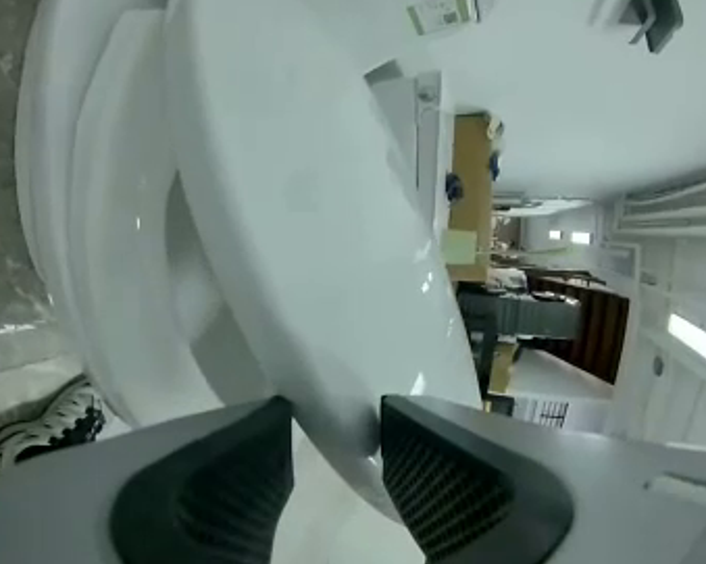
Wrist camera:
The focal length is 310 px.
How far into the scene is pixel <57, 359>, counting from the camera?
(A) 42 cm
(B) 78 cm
A
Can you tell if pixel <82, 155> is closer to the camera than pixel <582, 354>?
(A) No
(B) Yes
B
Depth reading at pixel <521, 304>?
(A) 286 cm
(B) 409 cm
B
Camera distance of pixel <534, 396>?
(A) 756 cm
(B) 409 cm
B
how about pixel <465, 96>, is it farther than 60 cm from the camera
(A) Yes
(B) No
A
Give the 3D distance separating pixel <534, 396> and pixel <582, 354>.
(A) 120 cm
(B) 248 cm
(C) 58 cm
A
